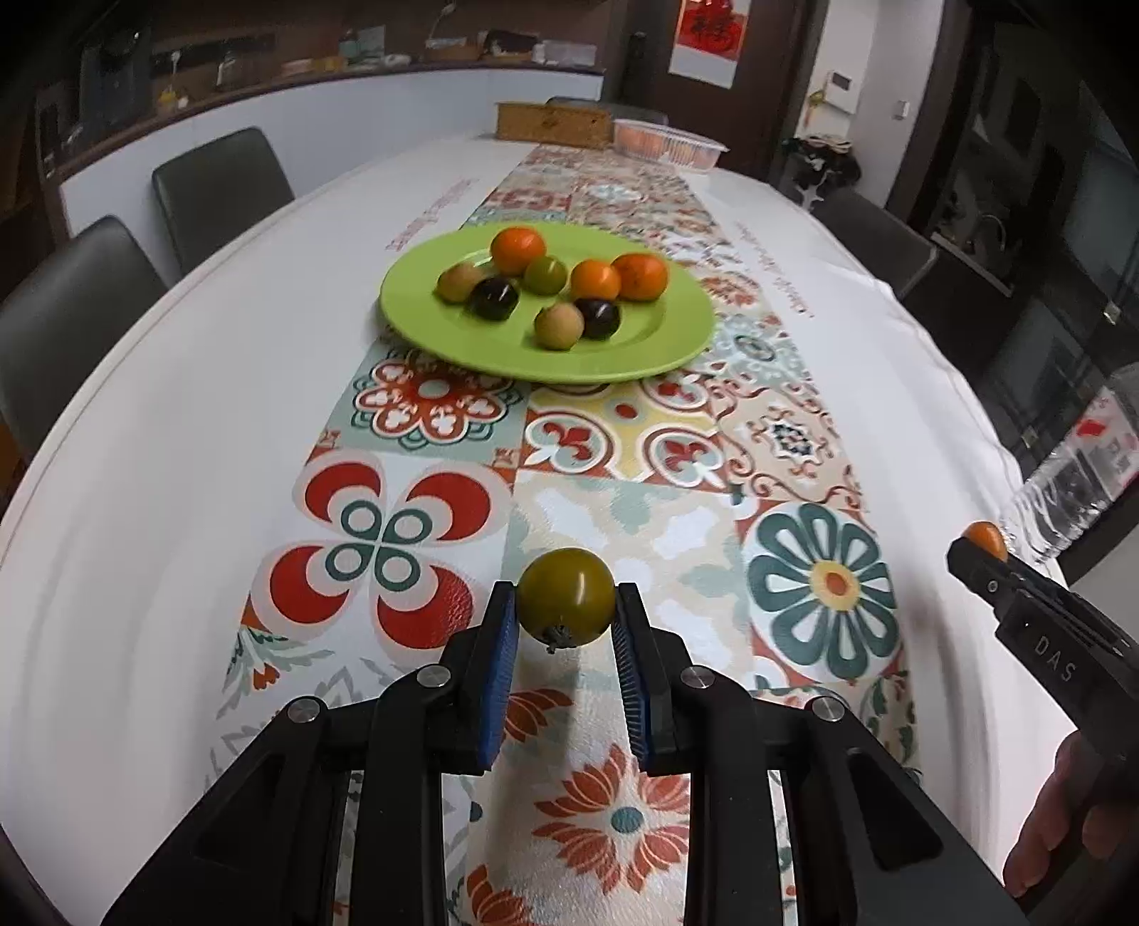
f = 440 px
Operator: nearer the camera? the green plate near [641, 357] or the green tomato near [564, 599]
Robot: the green tomato
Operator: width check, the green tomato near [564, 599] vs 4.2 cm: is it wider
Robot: nope
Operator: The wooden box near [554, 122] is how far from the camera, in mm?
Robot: 704 mm
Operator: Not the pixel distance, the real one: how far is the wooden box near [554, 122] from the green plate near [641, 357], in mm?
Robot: 862 mm
